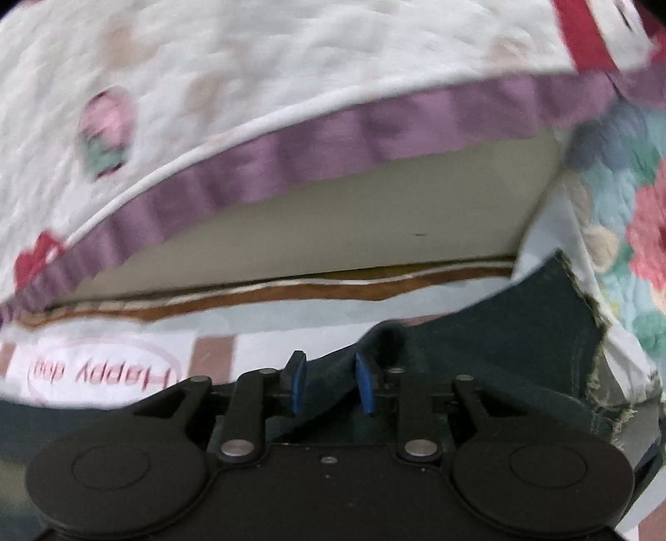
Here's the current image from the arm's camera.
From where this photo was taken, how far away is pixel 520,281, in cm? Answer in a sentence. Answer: Pixel 520,281 sits about 26.1 centimeters away.
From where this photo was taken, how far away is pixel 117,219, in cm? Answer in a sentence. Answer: Pixel 117,219 sits about 22.7 centimeters away.
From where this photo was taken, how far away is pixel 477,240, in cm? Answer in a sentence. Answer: Pixel 477,240 sits about 29.5 centimeters away.
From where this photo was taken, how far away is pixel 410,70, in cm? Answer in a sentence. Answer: Pixel 410,70 sits about 15.0 centimeters away.
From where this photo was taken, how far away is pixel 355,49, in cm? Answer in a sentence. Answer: Pixel 355,49 sits about 15.3 centimeters away.
